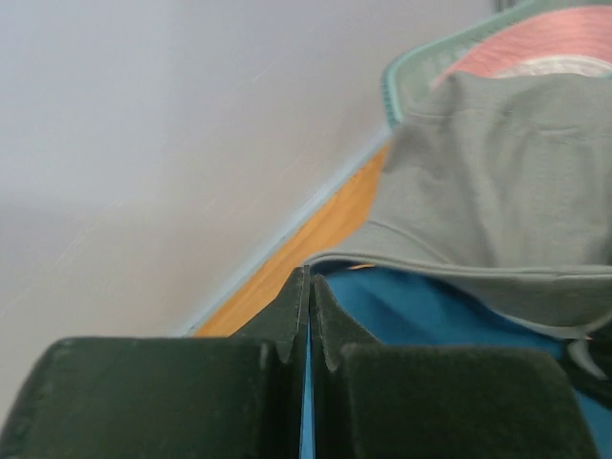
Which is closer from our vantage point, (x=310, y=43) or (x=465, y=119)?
(x=465, y=119)

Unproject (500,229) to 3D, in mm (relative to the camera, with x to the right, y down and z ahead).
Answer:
(76, -2, 150)

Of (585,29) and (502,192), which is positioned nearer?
(502,192)

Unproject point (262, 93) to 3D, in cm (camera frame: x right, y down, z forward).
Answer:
(-7.4, -20.9, 55.7)

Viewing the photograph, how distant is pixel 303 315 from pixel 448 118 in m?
0.142

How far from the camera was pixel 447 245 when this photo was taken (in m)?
0.166

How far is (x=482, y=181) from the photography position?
0.526 feet

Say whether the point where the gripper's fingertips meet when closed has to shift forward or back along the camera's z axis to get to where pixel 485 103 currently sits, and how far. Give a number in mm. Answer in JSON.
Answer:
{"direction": "forward", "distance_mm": 25}

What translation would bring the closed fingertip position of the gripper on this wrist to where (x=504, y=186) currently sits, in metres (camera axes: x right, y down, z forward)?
(0.083, -0.038, 0.009)

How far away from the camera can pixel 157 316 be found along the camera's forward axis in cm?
62.3

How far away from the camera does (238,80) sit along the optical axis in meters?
0.530

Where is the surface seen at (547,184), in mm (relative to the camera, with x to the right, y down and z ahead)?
(98, -20, 154)

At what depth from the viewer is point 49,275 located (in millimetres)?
502

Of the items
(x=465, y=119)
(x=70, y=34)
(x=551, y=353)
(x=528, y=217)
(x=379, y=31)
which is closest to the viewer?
(x=551, y=353)

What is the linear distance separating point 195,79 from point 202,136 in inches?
3.01

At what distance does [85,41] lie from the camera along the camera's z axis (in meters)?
0.419

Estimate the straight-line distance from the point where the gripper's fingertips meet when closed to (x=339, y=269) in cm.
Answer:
4.0

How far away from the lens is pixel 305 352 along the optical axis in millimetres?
79

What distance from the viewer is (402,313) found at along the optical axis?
167 millimetres

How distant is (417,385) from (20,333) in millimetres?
648

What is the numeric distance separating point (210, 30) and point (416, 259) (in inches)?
18.00

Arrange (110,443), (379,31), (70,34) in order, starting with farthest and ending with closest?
(379,31) → (70,34) → (110,443)

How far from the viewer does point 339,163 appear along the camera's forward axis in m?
0.693

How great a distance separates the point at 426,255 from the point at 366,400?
145mm

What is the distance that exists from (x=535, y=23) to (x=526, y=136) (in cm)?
41.3

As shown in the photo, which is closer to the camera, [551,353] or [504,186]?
[551,353]

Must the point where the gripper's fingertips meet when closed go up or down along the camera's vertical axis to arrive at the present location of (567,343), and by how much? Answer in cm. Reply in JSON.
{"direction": "down", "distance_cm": 1.8}
